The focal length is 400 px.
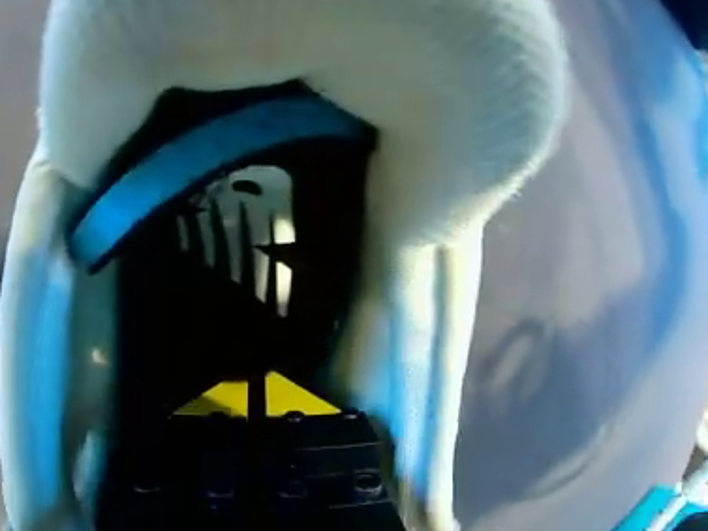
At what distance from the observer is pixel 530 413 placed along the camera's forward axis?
0.199m

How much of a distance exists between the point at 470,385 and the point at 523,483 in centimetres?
10.3

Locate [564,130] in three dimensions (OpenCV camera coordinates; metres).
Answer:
(0.129, -0.073, 0.202)

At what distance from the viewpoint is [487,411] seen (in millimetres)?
184

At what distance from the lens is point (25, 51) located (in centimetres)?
9.1

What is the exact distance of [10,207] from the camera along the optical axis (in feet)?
0.313

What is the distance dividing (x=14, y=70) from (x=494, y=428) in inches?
10.54

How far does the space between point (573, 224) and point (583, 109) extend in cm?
7.6

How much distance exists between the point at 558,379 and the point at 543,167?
120mm

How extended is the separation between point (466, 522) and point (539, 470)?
0.060m

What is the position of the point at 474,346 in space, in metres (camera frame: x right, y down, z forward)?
(0.056, 0.037, 0.175)

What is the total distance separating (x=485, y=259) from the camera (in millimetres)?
175

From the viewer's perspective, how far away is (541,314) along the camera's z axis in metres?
0.195

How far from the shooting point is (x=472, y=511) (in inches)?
7.52

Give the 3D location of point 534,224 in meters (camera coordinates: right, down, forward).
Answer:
(0.094, -0.018, 0.189)

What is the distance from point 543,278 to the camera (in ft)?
0.636

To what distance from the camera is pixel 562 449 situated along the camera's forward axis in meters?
0.222
